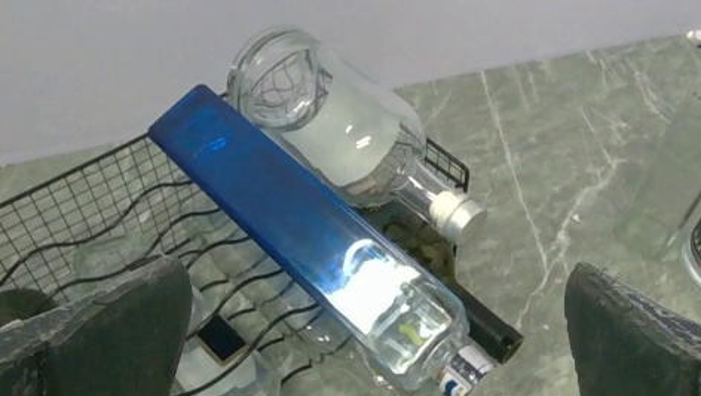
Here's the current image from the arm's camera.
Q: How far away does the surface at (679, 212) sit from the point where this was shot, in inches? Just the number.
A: 22
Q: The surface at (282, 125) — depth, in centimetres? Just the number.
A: 52
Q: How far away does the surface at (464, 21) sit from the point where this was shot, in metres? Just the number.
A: 0.76
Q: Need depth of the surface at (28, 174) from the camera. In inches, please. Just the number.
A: 27
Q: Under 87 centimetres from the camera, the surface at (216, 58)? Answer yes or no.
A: yes
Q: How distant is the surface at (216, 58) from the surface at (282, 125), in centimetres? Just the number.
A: 21
